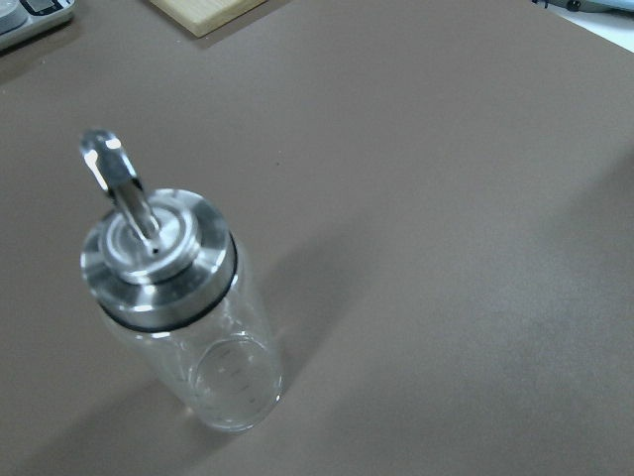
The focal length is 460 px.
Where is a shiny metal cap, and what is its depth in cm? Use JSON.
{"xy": [159, 258], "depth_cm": 15.0}
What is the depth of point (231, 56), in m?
0.471
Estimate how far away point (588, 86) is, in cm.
42.3
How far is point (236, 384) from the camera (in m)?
0.217
